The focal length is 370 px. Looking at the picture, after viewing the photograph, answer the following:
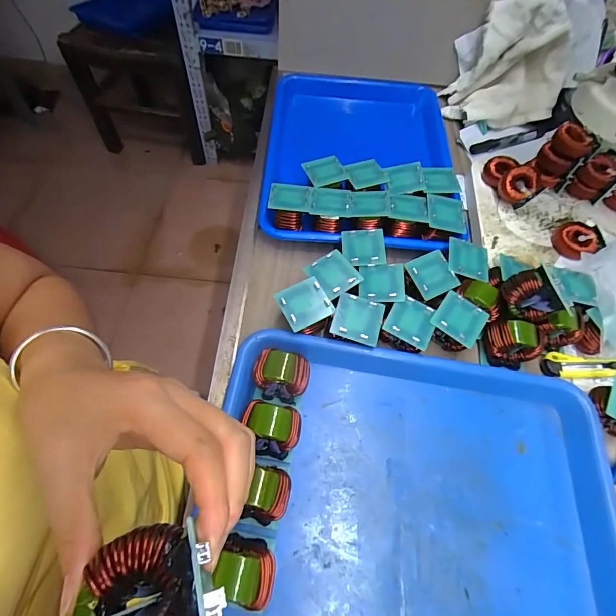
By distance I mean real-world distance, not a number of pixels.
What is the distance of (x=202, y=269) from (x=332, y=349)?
105.9 centimetres

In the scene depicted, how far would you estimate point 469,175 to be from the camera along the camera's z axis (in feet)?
1.653

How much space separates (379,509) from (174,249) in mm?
1274

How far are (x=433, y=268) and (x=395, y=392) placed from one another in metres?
0.135

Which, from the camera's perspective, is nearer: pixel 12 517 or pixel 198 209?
pixel 12 517

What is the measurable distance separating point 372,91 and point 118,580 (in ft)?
2.161

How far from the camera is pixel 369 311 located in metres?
0.355

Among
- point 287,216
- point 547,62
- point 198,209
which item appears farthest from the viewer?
point 198,209

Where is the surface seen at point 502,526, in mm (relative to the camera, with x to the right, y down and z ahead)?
(161, 182, 304)

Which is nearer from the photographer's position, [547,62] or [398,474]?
[398,474]

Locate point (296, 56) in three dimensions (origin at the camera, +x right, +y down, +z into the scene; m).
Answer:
(-0.026, -0.549, 0.797)

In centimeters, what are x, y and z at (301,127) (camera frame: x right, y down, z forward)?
(-1.1, -30.0, 60.6)

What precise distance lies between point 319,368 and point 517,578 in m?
0.228

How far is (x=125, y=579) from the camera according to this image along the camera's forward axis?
130 millimetres

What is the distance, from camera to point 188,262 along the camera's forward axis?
4.415 feet

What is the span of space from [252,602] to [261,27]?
1411 mm

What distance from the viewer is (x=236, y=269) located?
1.390ft

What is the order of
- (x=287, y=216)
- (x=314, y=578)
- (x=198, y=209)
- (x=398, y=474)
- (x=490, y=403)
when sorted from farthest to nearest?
(x=198, y=209) → (x=287, y=216) → (x=490, y=403) → (x=398, y=474) → (x=314, y=578)

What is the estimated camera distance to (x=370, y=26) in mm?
685

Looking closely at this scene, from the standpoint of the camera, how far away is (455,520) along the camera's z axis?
305mm

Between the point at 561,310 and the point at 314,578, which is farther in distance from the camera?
the point at 561,310

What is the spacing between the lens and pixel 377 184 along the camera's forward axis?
440 mm

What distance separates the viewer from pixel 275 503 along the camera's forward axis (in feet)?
0.868
